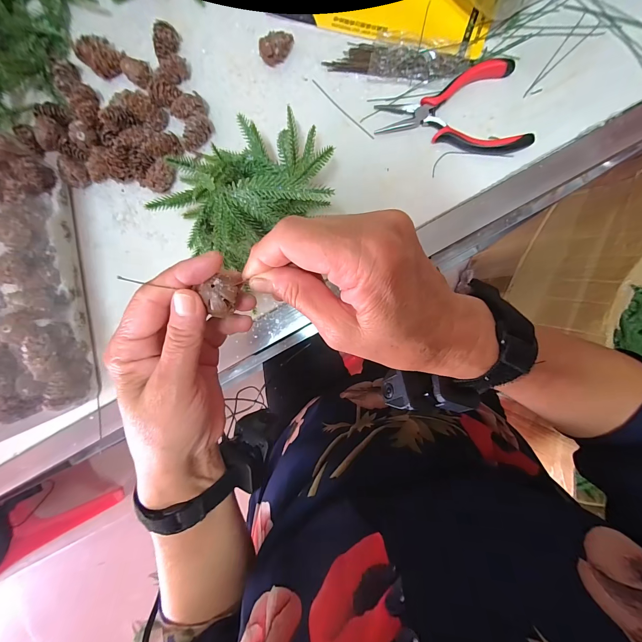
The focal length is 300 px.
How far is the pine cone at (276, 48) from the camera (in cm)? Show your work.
Edge pixels: (275, 31), (275, 66)
Physical size across the line of sight ≈ 3.6 cm
Apparent size = 66 - 31 = 35 px
Depth = focal length × physical size / apparent size = 300 × 3.6 / 35 = 30.9 cm
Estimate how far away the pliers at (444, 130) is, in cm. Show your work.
Edge pixels: (373, 106), (513, 70)
Physical size across the line of sight ≈ 13.7 cm
Apparent size = √((513 - 373)² + (106 - 70)²) = 145 px
Depth = focal length × physical size / apparent size = 300 × 13.7 / 145 = 28.3 cm
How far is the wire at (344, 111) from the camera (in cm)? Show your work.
Edge pixels: (311, 80), (372, 139)
Physical size across the line of sight ≈ 8.4 cm
Apparent size = √((372 - 311)² + (139 - 80)²) = 85 px
Depth = focal length × physical size / apparent size = 300 × 8.4 / 85 = 29.6 cm
